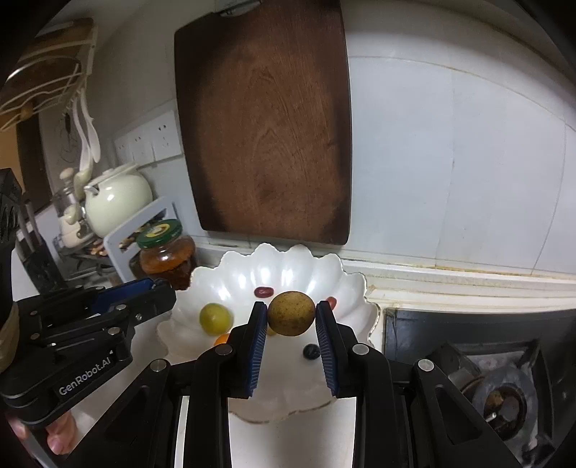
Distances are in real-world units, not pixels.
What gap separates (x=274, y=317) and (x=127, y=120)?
53.9 cm

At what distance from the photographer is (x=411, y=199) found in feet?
0.92

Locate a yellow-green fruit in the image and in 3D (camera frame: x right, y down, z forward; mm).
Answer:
(215, 318), at (-104, 98, 284)

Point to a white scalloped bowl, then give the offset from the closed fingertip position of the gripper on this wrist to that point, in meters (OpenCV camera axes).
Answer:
[346,284], offset (0.079, 0.018, 0.184)

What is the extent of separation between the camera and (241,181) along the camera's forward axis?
31.8cm

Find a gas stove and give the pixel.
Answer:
(497, 392)

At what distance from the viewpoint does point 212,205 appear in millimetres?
360

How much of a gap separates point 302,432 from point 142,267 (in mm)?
331

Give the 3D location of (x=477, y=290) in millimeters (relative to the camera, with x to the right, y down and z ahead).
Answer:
(341, 78, 292)

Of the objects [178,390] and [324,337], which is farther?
[324,337]

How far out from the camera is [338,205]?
286 mm

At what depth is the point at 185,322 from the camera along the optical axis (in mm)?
285

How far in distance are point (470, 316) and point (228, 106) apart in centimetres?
49.2

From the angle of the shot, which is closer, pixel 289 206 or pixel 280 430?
pixel 280 430

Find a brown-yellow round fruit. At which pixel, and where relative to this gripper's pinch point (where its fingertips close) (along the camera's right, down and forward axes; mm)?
[292,313], offset (0, -2, -15)

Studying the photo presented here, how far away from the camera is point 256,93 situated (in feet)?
0.78

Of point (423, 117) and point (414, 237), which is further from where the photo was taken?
point (414, 237)

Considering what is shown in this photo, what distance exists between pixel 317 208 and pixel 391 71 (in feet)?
0.72

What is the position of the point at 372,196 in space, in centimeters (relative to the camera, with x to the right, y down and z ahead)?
(11.7, -7.3, 29.9)

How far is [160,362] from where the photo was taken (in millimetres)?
66

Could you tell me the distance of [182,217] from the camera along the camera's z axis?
1.464 feet
